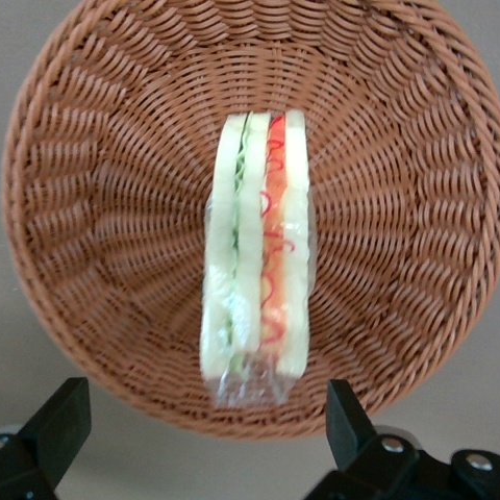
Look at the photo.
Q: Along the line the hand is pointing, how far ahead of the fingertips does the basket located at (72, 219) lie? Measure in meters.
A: Looks like 0.117 meters.
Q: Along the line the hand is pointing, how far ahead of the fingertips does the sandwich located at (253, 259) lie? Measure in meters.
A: Looks like 0.033 meters.
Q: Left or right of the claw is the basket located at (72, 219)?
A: From what I can see, left.
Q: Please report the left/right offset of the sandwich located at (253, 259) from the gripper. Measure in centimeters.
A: About 1.8 centimeters to the right, I think.
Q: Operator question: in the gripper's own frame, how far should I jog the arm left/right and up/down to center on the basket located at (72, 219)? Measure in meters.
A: Go 0.100 meters to the left and 0.058 meters up.
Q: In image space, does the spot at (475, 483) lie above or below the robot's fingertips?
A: The spot at (475, 483) appears below the robot's fingertips in the picture.
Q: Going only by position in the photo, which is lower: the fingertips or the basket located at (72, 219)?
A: In the photo, the fingertips appear lower than the basket located at (72, 219).
